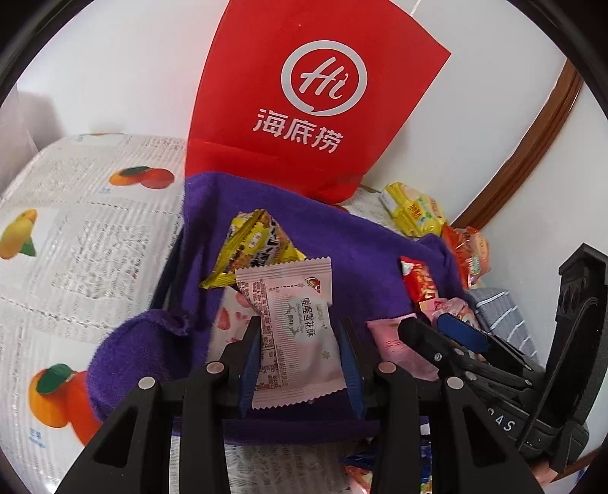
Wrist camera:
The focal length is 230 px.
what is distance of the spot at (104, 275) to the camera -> 129 millimetres
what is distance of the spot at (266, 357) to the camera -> 107 millimetres
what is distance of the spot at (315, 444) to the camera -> 120 millimetres
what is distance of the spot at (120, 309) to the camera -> 122 millimetres
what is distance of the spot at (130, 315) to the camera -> 124 millimetres
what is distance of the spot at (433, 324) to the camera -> 200 millimetres
